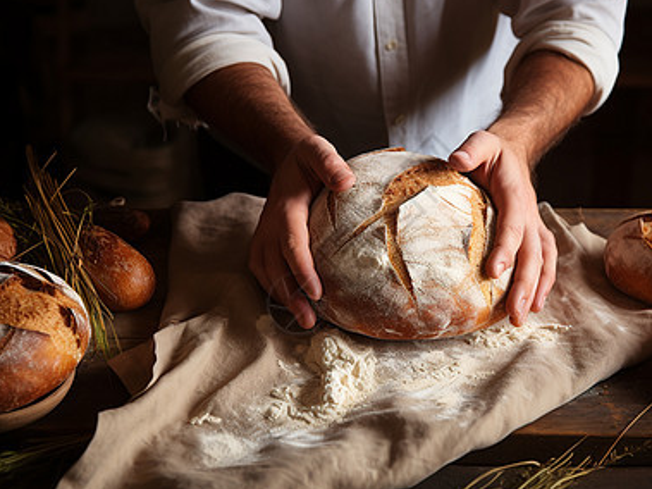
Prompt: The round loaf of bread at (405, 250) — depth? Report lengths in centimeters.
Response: Approximately 108.6 cm.

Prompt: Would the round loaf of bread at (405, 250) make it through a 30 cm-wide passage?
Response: Yes.

